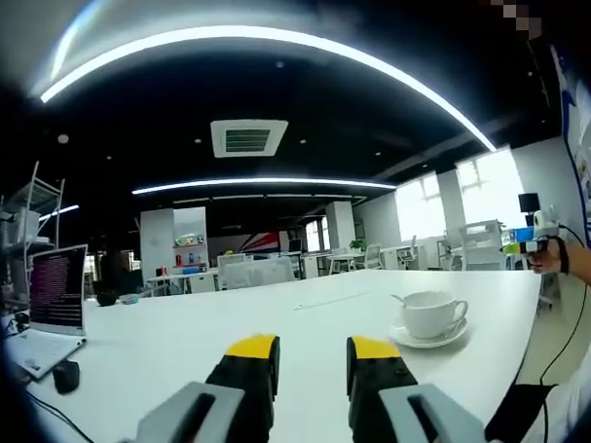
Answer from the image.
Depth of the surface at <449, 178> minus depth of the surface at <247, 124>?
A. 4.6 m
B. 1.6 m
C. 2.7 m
B.
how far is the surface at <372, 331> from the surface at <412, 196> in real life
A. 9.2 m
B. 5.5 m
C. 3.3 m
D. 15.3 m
B.
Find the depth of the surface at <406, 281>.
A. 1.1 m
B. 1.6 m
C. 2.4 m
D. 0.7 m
D.
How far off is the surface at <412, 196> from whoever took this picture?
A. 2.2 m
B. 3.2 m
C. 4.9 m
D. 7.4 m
C.
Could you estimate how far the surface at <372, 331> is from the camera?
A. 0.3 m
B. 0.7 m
A.
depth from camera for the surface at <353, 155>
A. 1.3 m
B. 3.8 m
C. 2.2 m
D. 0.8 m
B.
